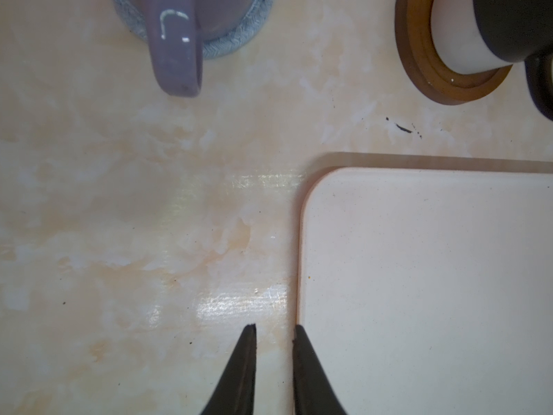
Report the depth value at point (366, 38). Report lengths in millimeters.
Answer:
167
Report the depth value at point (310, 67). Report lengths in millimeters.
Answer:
160
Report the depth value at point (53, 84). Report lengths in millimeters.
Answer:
128
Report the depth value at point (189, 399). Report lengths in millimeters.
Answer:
171
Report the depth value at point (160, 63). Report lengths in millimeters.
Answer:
78
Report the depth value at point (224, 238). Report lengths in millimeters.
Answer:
162
